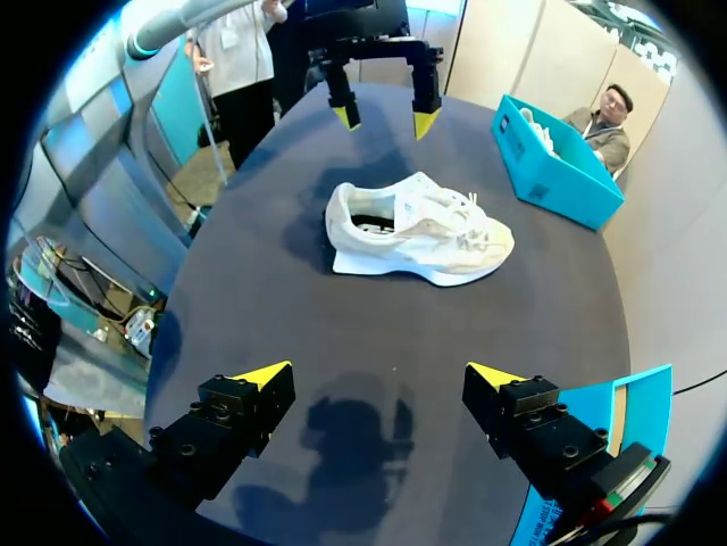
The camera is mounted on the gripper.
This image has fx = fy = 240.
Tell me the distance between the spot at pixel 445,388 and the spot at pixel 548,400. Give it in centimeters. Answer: 24.2 centimeters
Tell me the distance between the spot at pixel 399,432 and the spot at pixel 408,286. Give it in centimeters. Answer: 20.4 centimeters
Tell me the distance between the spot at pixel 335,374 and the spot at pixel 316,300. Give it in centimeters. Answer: 10.5 centimeters
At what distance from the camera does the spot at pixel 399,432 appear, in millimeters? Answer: 256 millimeters
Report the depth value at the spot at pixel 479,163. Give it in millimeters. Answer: 502 millimeters
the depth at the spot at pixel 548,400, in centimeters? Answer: 6.4 centimeters
